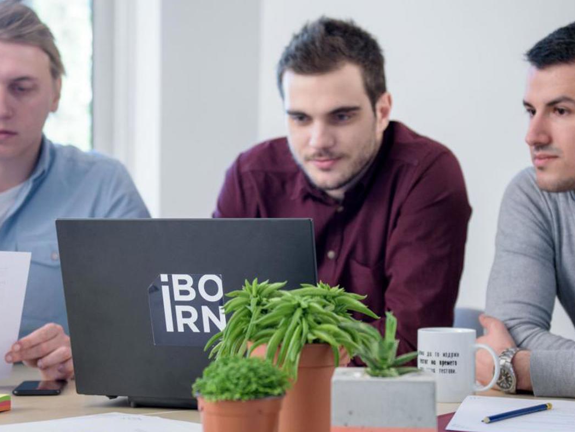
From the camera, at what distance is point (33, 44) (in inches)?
80.2

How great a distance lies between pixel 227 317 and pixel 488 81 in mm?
1886

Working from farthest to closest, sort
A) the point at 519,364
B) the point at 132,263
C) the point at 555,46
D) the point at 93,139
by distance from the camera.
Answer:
the point at 93,139
the point at 555,46
the point at 519,364
the point at 132,263

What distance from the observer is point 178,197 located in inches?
122

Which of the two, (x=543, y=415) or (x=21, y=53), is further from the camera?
(x=21, y=53)

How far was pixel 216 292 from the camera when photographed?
1.11m

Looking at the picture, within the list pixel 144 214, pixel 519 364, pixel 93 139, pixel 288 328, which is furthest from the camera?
pixel 93 139

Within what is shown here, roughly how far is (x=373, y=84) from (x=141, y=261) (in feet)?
4.03

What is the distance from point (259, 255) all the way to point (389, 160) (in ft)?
3.72

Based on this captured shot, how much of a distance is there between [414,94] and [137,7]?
110cm

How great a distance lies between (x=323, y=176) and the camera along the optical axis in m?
2.14

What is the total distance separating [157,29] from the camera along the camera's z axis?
9.96ft

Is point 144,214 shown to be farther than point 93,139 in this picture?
No

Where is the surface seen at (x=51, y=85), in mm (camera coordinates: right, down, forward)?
(-592, -327, 2086)

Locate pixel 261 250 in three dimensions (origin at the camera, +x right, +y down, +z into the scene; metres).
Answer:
(-0.03, 0.04, 1.09)

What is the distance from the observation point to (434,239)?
2.03m

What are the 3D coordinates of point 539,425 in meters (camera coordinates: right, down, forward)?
(0.32, 0.27, 1.06)

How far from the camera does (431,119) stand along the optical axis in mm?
2887

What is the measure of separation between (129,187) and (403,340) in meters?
0.82

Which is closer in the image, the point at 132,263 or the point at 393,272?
the point at 132,263

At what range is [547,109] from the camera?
5.94ft

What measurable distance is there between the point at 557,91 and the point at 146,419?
1.15 meters

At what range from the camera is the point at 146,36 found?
3.11m
